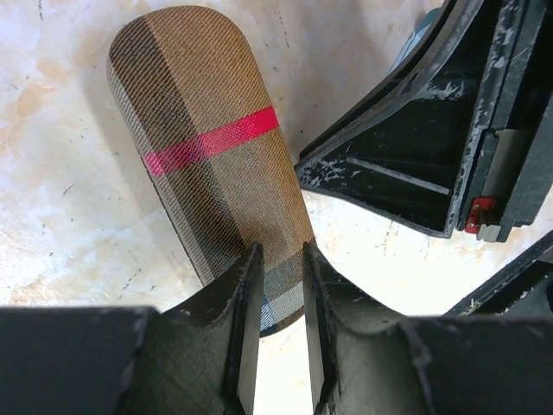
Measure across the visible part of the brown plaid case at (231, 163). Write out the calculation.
Physical span ≈ 5.9 cm
Edges: (159, 195), (283, 141)
Apparent span = √((283 − 159)² + (195 − 141)²) = 135 px
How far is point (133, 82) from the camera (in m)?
0.13
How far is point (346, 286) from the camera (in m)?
0.09
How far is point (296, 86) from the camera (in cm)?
18.4
